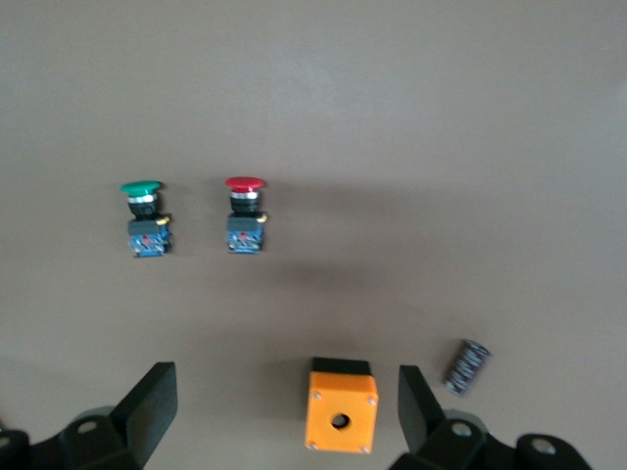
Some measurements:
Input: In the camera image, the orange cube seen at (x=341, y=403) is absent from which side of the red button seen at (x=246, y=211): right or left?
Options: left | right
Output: left
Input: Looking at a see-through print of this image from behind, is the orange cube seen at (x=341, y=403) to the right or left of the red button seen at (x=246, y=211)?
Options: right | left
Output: left
